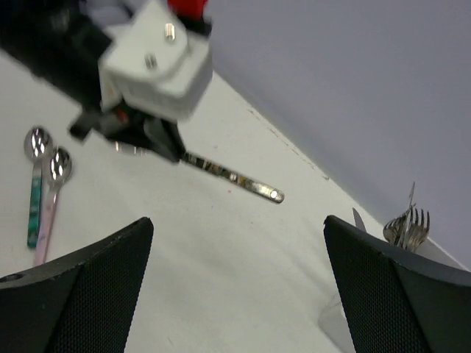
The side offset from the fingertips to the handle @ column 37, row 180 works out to 0.313m to the left.
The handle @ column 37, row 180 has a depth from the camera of 0.440m.
